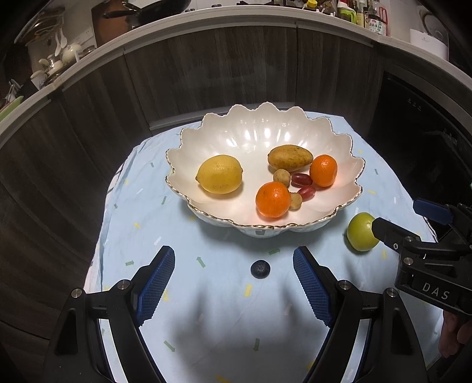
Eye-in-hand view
Give the 3D distance separating the lemon near <220, 174> and the white scalloped bowl near <246, 135>. Measure in centimeters.
roughly 14.3 centimetres
Quick check: width of the lemon near <220, 174>? Measure in centimeters.
roughly 6.0 centimetres
As seen in the photo, which lies farther from the camera: the lemon near <220, 174> or the white scalloped bowl near <246, 135>?
the white scalloped bowl
